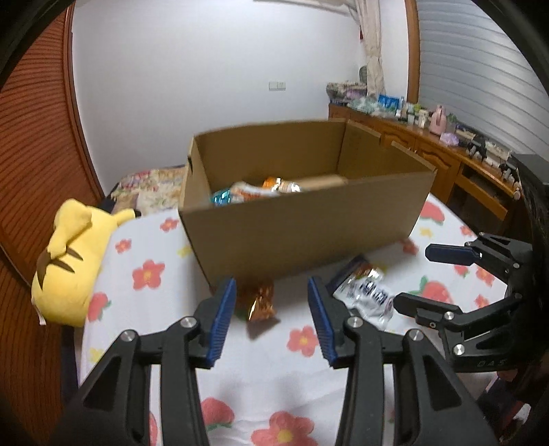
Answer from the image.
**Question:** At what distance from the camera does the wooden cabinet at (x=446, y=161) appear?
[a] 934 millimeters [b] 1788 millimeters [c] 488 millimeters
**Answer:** a

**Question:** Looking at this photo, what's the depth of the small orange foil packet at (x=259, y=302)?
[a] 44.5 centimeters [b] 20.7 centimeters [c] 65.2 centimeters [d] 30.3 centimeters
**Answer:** b

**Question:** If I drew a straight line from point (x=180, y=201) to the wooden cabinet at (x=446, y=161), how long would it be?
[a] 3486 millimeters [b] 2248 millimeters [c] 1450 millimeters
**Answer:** c

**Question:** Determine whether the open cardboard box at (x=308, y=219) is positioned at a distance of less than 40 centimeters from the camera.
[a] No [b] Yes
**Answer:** b

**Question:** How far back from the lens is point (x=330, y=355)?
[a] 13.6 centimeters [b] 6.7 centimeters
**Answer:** b

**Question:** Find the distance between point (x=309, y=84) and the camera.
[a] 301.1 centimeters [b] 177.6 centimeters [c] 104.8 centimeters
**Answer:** b

